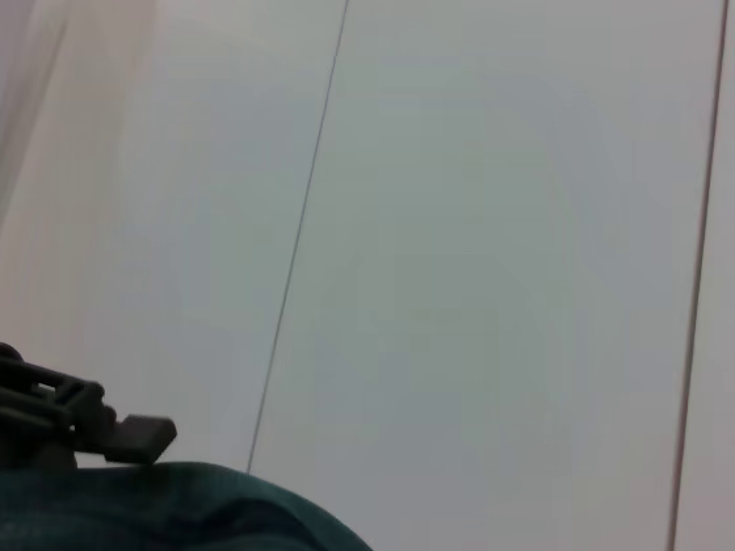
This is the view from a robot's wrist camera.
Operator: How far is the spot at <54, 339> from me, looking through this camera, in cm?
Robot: 103 cm, roughly.
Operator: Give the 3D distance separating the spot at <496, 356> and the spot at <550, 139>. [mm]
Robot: Estimated: 166 mm.
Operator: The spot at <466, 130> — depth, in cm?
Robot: Roughly 65 cm from the viewpoint.
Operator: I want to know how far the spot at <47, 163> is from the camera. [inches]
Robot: The camera is 49 in from the spot at <47, 163>.
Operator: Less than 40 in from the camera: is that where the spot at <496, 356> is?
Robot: yes
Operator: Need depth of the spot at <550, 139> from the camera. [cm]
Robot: Depth: 59 cm.
